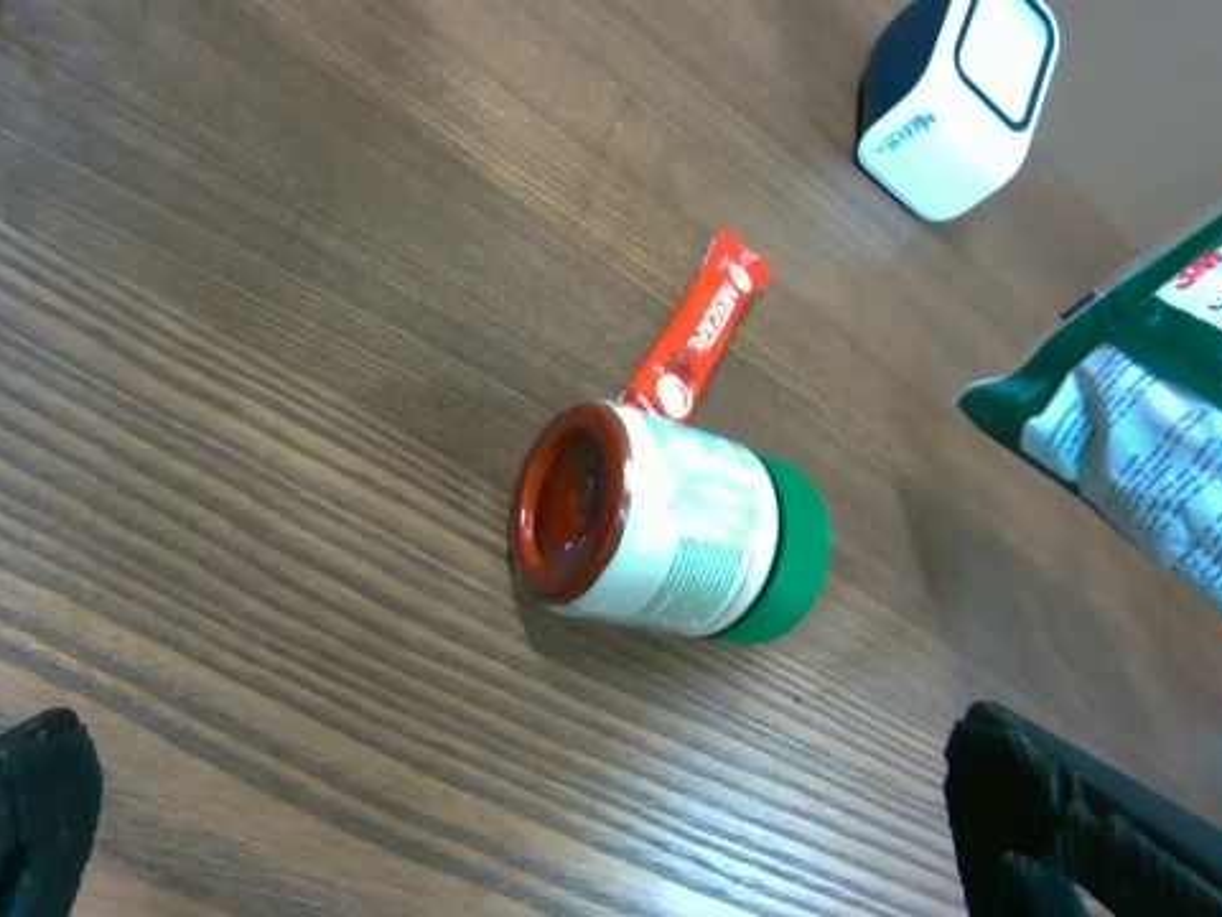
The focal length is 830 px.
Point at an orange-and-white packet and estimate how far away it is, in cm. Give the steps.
Pixel: (681, 365)
Edge pixels: (673, 317), (726, 348)
Apparent size = √((726 - 673)² + (348 - 317)²) = 61 px
Actual size ≈ 2.6 cm
Depth = focal length × actual size / apparent size = 830 × 2.6 / 61 = 35.4 cm
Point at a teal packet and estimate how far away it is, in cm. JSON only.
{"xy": [1167, 406], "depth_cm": 27.7}
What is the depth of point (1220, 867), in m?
0.061
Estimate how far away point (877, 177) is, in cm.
49.7
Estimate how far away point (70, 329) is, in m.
0.222
